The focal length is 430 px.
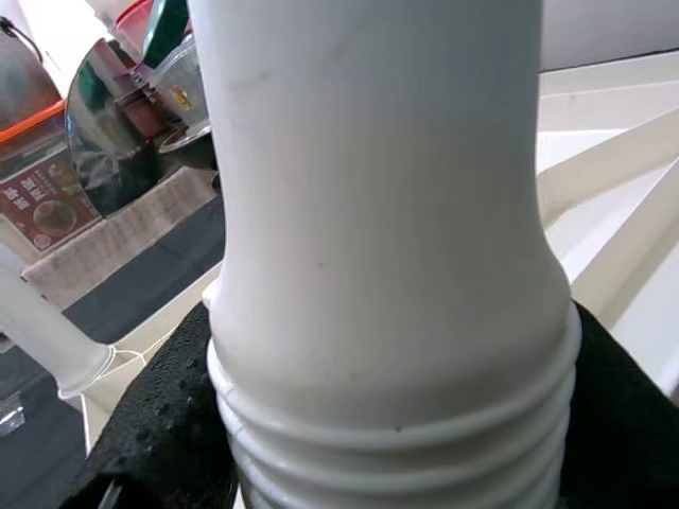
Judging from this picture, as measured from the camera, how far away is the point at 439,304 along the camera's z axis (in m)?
0.06

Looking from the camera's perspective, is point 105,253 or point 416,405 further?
point 105,253

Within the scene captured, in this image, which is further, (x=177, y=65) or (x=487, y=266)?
(x=177, y=65)

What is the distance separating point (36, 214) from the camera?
94.5cm

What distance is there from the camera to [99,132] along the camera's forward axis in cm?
97.1

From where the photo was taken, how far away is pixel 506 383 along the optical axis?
0.210 feet

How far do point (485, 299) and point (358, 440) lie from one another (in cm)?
2.8

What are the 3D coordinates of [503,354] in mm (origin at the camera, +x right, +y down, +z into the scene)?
(24, 15, 64)

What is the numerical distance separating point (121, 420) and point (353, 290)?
38mm

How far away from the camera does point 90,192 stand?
97.2 cm

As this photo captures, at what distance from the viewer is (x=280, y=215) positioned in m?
0.06

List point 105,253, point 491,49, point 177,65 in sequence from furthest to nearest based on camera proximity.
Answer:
point 105,253
point 177,65
point 491,49

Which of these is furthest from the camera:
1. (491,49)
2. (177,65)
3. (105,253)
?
(105,253)

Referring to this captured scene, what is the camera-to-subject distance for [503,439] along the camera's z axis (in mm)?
64

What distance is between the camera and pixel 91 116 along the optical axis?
0.96 metres

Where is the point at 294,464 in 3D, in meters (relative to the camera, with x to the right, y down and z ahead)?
(-0.007, 0.030, 0.061)

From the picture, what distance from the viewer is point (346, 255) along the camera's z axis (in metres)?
0.06

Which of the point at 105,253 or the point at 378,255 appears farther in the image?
the point at 105,253

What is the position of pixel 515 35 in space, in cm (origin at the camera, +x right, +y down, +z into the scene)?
(2.4, -3.0, 5.8)

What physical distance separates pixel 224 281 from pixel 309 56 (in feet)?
0.12

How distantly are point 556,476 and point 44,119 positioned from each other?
3.704 ft

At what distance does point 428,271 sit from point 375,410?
0.069 ft
